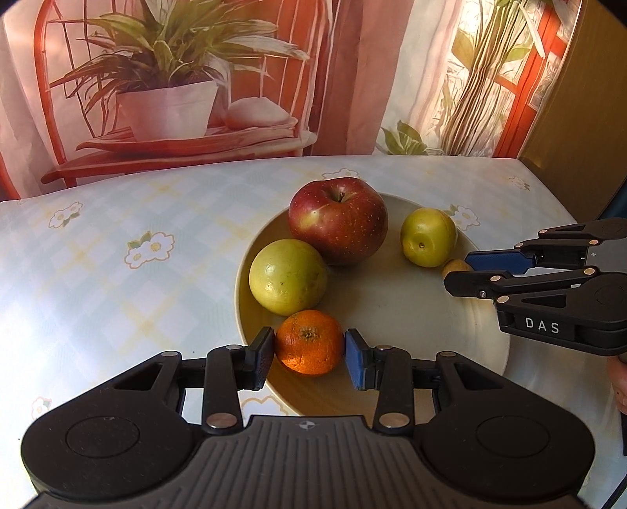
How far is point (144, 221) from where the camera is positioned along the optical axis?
0.238 meters

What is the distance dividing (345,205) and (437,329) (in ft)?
0.363

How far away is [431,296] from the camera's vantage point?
213 millimetres

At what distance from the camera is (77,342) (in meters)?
0.162

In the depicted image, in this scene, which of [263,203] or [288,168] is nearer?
[263,203]

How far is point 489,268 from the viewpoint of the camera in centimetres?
19.4

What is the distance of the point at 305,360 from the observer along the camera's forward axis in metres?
0.140

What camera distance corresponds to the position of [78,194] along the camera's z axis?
0.840 feet

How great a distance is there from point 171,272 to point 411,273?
0.615 feet

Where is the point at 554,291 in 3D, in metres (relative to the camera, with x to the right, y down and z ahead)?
(0.125, 0.013, 0.110)

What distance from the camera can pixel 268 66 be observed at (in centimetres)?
31.1

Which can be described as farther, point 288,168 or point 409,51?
point 409,51

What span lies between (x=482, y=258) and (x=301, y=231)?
13.9 centimetres

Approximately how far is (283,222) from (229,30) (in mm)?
263

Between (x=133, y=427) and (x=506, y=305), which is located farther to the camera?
(x=506, y=305)

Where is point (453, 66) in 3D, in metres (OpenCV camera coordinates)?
(0.237, -0.324, 0.354)

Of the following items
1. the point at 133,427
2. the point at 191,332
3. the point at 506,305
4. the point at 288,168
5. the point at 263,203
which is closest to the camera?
the point at 133,427

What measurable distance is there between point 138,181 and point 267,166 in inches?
5.74

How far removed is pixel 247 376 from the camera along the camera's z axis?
0.336ft

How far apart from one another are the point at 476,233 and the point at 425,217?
0.110 meters

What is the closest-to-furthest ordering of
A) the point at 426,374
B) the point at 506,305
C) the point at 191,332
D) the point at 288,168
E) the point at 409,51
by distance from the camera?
the point at 426,374 → the point at 506,305 → the point at 191,332 → the point at 288,168 → the point at 409,51

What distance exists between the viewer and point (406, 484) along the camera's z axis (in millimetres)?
40

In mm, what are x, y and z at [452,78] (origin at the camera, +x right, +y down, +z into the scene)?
(240, -310, 371)
